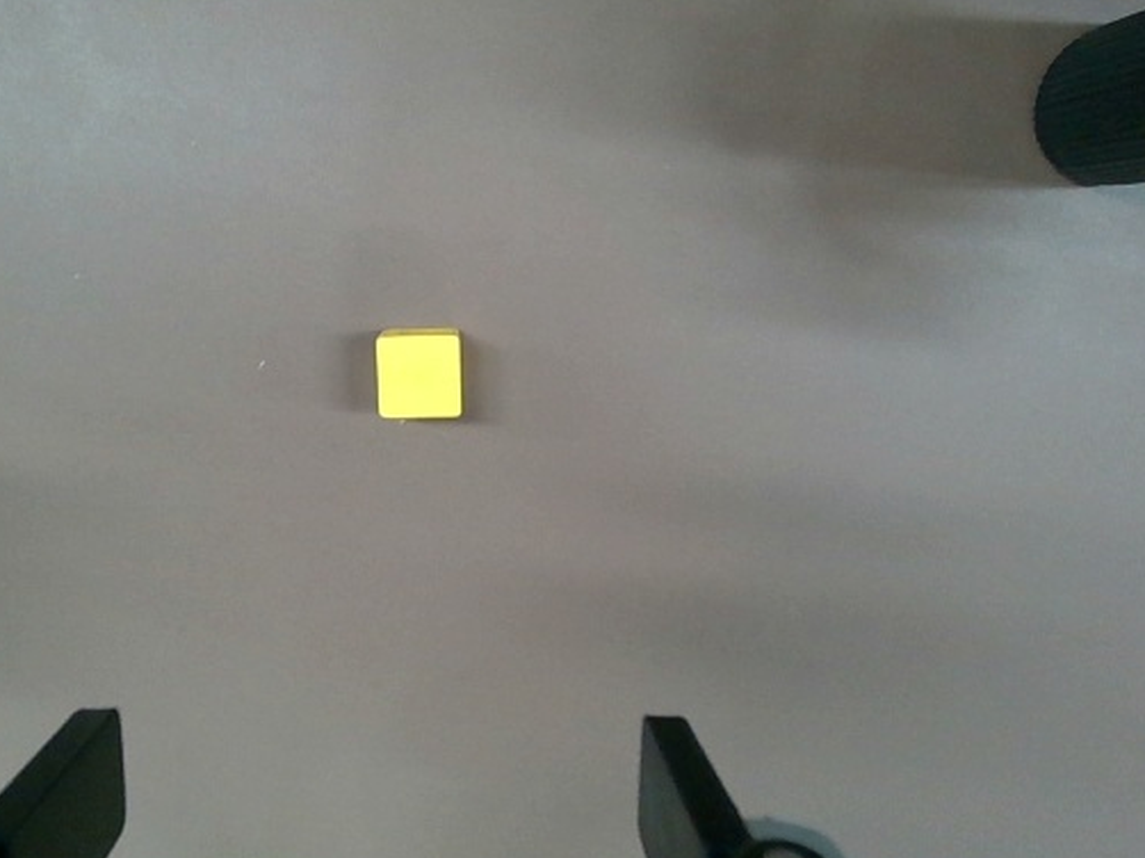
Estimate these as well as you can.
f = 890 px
### If I'm looking through this camera, how far away is the yellow block?
a: 32.6cm b: 52.4cm c: 84.4cm
b

### how wide is the yellow block, more than 3cm?
a: Yes b: No
a

